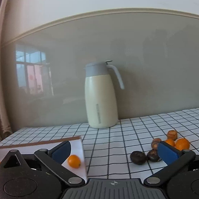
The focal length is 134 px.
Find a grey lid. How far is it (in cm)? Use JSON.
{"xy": [96, 70], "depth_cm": 50.7}
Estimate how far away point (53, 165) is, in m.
0.073
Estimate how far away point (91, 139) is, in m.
0.454
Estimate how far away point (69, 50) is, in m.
0.585
